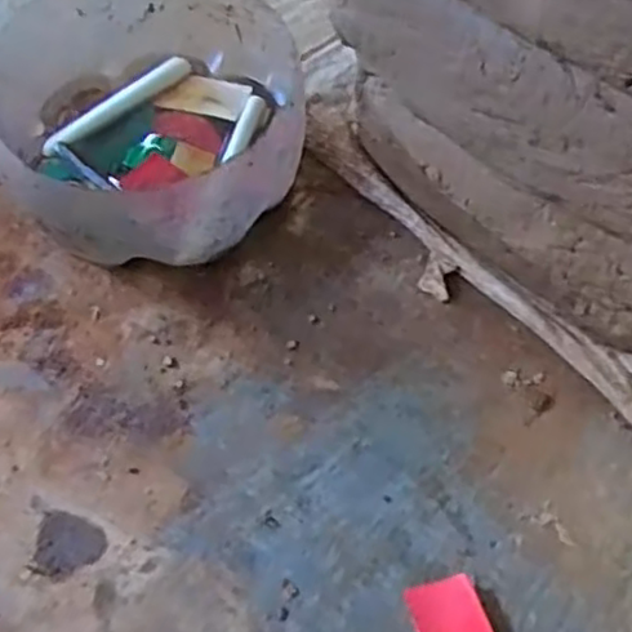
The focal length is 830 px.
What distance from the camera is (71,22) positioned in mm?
668

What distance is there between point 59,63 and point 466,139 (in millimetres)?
355

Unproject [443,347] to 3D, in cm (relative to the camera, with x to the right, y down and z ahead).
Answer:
(9.6, 2.3, 63.4)

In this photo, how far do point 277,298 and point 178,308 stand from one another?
3.05 inches

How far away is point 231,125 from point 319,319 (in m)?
0.185

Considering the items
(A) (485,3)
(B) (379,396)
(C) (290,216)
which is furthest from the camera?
(C) (290,216)

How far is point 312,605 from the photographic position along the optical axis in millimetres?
545

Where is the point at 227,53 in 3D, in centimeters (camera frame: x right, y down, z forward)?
(-7.7, -22.9, 71.4)

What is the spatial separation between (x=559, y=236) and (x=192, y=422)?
0.284 m

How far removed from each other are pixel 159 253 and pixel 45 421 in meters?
0.145

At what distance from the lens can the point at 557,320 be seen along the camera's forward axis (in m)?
0.641

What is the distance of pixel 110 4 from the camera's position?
2.202 feet

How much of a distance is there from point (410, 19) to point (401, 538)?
1.102ft

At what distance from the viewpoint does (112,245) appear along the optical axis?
0.605m

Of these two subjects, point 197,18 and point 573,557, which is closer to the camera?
point 573,557

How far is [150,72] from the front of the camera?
0.708 metres

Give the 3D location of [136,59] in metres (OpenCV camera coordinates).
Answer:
(-0.157, -0.224, 0.717)

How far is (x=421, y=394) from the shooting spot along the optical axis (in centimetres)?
61.7

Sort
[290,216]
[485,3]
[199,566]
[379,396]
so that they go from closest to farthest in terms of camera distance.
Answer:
[485,3]
[199,566]
[379,396]
[290,216]

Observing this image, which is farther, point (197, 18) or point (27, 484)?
point (197, 18)

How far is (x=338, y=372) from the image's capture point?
0.625 meters

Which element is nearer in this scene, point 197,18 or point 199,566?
point 199,566

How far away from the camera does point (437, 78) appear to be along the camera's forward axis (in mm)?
514
